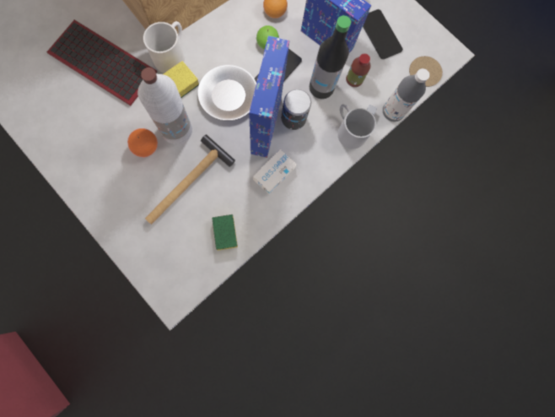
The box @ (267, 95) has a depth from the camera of 856 millimetres.
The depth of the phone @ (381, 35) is 1204 millimetres.
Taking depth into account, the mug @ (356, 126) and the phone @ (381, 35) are 306 millimetres apart.
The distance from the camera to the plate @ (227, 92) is 1147 millimetres.
